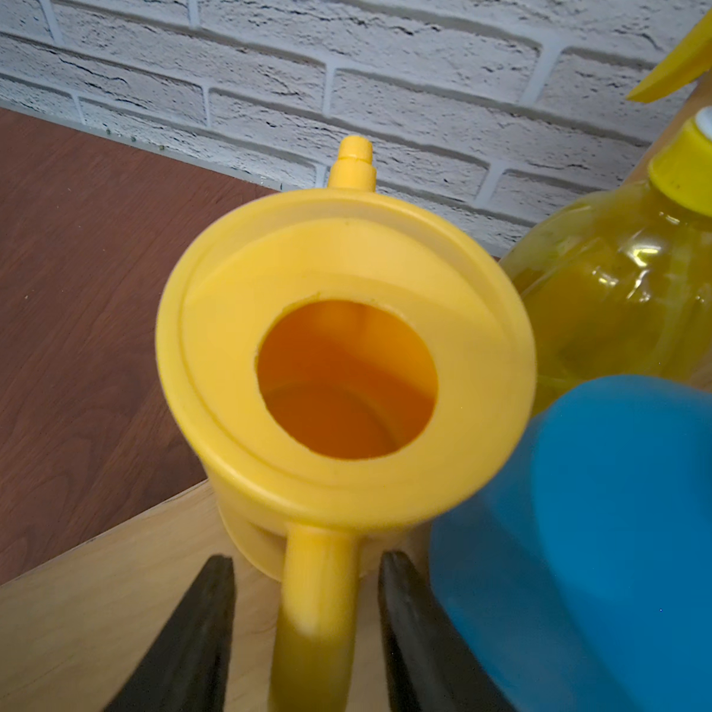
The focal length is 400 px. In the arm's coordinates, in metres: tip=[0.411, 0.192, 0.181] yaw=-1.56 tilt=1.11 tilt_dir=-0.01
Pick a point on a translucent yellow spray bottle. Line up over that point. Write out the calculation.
Translucent yellow spray bottle: pixel (625, 295)
Going straight down, the gripper lands at: (313, 577)
Error right in the image ≈ 0.112 m
Error up in the image ≈ 0.085 m
Image right, in the arm's axes = (cos(yaw), sin(yaw)) = (cos(-1.56), sin(-1.56)) = (0.011, -1.000)
Image up, in the arm's axes = (-sin(yaw), cos(yaw)) = (1.000, 0.011)
Move = error right · image right + error up · image up = 0.112 · (0.011, -1.000) + 0.085 · (1.000, 0.011) = (0.086, -0.111) m
Goal = tip + move = (0.411, 0.192) + (0.086, -0.111) = (0.497, 0.081) m
Length of the move = √(0.086² + (-0.111)²) = 0.140 m
Lined up to begin with (within 0.02 m)? 0.140 ≥ 0.02, so no
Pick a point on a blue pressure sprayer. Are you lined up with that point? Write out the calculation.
Blue pressure sprayer: pixel (625, 523)
Going straight down, the gripper lands at: (313, 577)
Error right in the image ≈ 0.069 m
Error up in the image ≈ 0.008 m
Image right, in the arm's axes = (cos(yaw), sin(yaw)) = (cos(-1.56), sin(-1.56)) = (0.011, -1.000)
Image up, in the arm's axes = (-sin(yaw), cos(yaw)) = (1.000, 0.011)
Move = error right · image right + error up · image up = 0.069 · (0.011, -1.000) + 0.008 · (1.000, 0.011) = (0.009, -0.069) m
Goal = tip + move = (0.411, 0.192) + (0.009, -0.069) = (0.420, 0.123) m
Length of the move = √(0.009² + (-0.069)²) = 0.070 m
Lined up (within 0.02 m)? 0.070 ≥ 0.02, so no
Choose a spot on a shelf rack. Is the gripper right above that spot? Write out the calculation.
Shelf rack: pixel (70, 603)
Going straight down, the gripper lands at: (313, 577)
Error right in the image ≈ -0.098 m
Error up in the image ≈ 0.005 m (as if seen from straight overhead; perspective puts the point's pixel below the landing spot)
Image right, in the arm's axes = (cos(yaw), sin(yaw)) = (cos(-1.56), sin(-1.56)) = (0.011, -1.000)
Image up, in the arm's axes = (-sin(yaw), cos(yaw)) = (1.000, 0.011)
Move = error right · image right + error up · image up = -0.098 · (0.011, -1.000) + 0.005 · (1.000, 0.011) = (0.004, 0.098) m
Goal = tip + move = (0.411, 0.192) + (0.004, 0.098) = (0.415, 0.290) m
Length of the move = √(0.004² + 0.098²) = 0.098 m
Lined up (within 0.02 m)? 0.098 ≥ 0.02, so no
